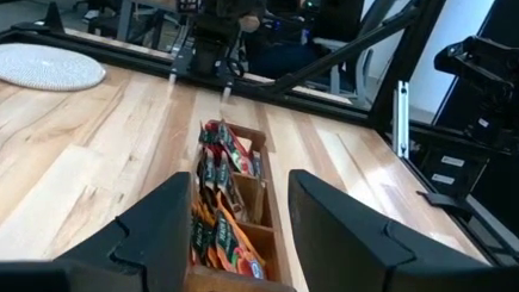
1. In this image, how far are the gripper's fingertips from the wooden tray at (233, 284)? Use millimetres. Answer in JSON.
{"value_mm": 142}
